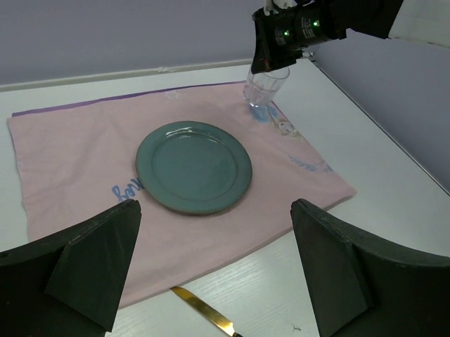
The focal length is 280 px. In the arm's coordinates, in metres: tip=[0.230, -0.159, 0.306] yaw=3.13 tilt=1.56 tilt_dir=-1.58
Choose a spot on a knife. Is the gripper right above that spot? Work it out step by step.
Knife: at (208, 312)
Spot straight below the gripper: (179, 316)
Error right in the image ≈ 0.041 m
Error up in the image ≈ 0.007 m
Image right, in the arm's axes = (cos(yaw), sin(yaw)) = (cos(3.13), sin(3.13)) = (-1.000, 0.012)
Image up, in the arm's axes = (-sin(yaw), cos(yaw)) = (-0.012, -1.000)
Move = error right × image right + error up × image up = 0.041 × (-1.000, 0.012) + 0.007 × (-0.012, -1.000) = (-0.041, -0.007) m
New position = tip + move = (0.230, -0.159) + (-0.041, -0.007) = (0.189, -0.166) m
Length of the move = √((-0.041)² + (-0.007)²) = 0.042 m
Lined up (within 0.02 m)? 0.042 ≥ 0.02, so no
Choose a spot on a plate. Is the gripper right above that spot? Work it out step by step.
Plate: at (194, 168)
Spot straight below the gripper: (179, 316)
Error right in the image ≈ 0.001 m
Error up in the image ≈ 0.255 m
Image right, in the arm's axes = (cos(yaw), sin(yaw)) = (cos(3.13), sin(3.13)) = (-1.000, 0.012)
Image up, in the arm's axes = (-sin(yaw), cos(yaw)) = (-0.012, -1.000)
Move = error right × image right + error up × image up = 0.001 × (-1.000, 0.012) + 0.255 × (-0.012, -1.000) = (-0.004, -0.255) m
New position = tip + move = (0.230, -0.159) + (-0.004, -0.255) = (0.226, -0.414) m
Length of the move = √((-0.004)² + (-0.255)²) = 0.255 m
Lined up (within 0.02 m)? 0.255 ≥ 0.02, so no
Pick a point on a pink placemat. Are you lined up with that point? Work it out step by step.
Pink placemat: at (75, 150)
Spot straight below the gripper: (179, 316)
Error right in the image ≈ -0.216 m
Error up in the image ≈ 0.262 m
Image right, in the arm's axes = (cos(yaw), sin(yaw)) = (cos(3.13), sin(3.13)) = (-1.000, 0.012)
Image up, in the arm's axes = (-sin(yaw), cos(yaw)) = (-0.012, -1.000)
Move = error right × image right + error up × image up = -0.216 × (-1.000, 0.012) + 0.262 × (-0.012, -1.000) = (0.213, -0.265) m
New position = tip + move = (0.230, -0.159) + (0.213, -0.265) = (0.443, -0.424) m
Length of the move = √(0.213² + (-0.265)²) = 0.340 m
Lined up (within 0.02 m)? 0.340 ≥ 0.02, so no
